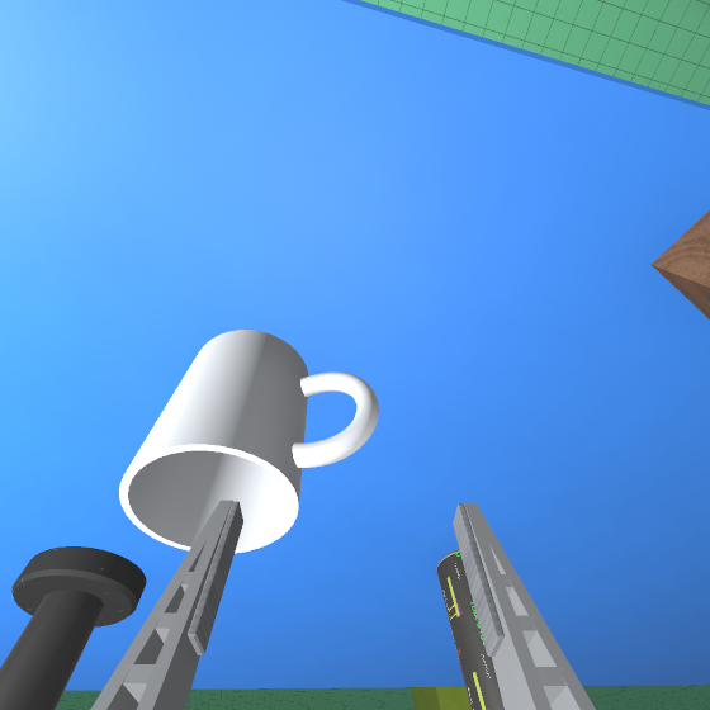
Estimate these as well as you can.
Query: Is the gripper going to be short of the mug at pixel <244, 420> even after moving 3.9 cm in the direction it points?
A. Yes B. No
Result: B
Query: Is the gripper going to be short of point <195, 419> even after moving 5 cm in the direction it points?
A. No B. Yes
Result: A
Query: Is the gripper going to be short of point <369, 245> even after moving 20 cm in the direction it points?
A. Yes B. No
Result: B
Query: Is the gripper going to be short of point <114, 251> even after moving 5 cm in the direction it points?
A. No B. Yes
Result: B
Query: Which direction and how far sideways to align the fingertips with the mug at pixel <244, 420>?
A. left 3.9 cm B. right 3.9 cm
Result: A
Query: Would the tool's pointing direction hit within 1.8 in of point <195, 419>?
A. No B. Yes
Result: A
